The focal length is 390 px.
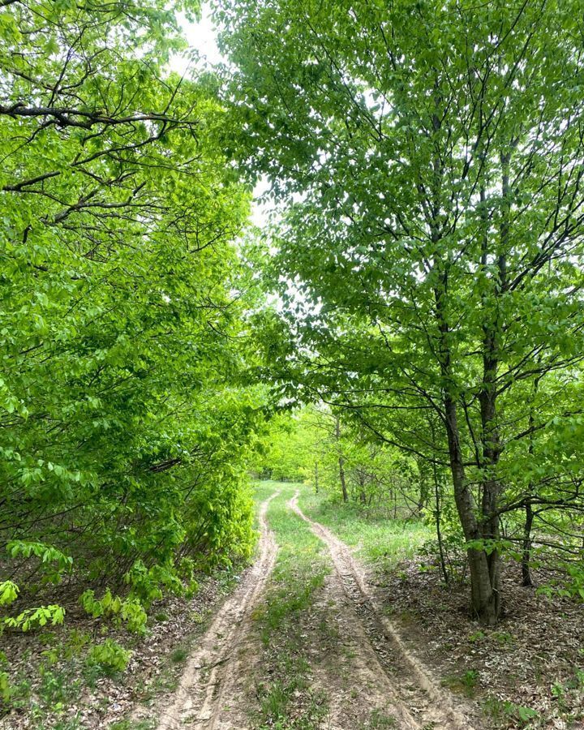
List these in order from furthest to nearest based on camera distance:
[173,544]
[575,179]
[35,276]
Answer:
[173,544]
[575,179]
[35,276]

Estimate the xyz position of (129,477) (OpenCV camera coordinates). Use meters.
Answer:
(-2.34, 1.62, 5.68)

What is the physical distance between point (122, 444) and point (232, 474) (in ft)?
13.6

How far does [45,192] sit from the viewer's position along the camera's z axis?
5.94 m

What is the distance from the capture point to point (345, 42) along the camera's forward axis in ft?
17.3

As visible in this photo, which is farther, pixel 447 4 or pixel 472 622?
pixel 472 622

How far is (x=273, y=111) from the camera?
559 centimetres

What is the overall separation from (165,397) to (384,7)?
634 cm

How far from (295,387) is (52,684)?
216 inches

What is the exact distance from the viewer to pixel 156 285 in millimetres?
6293

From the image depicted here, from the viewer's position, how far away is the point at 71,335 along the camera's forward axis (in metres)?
4.30

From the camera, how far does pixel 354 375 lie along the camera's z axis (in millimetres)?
6938

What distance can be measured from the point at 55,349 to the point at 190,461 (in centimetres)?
395

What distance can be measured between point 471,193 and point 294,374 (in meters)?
3.80

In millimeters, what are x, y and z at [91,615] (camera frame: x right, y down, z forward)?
(-3934, 4903, 7727)

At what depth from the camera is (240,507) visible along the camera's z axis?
43.0 feet

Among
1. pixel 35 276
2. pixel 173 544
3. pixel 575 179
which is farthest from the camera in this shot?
pixel 173 544

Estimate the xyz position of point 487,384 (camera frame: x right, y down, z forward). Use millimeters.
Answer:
(2883, 282, 5828)

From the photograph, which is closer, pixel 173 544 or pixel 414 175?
pixel 414 175

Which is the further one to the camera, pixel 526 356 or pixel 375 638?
pixel 375 638

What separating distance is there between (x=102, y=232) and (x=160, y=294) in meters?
2.56

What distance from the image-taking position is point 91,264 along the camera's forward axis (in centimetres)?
537

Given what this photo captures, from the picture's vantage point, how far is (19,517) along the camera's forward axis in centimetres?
568
